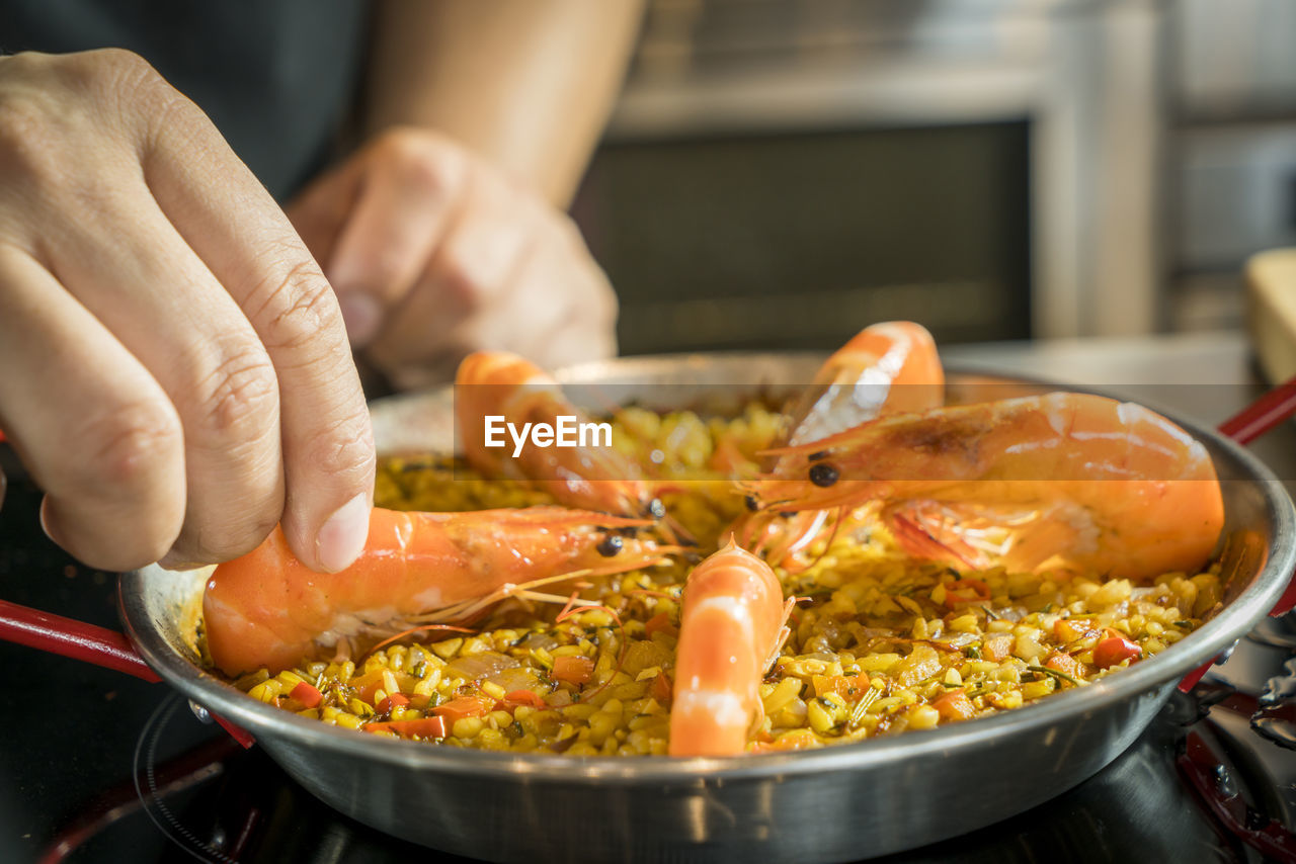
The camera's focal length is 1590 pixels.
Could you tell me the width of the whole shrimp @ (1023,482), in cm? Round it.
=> Probably around 4 centimeters.
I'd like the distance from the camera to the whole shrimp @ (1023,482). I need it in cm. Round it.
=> About 39 centimeters.
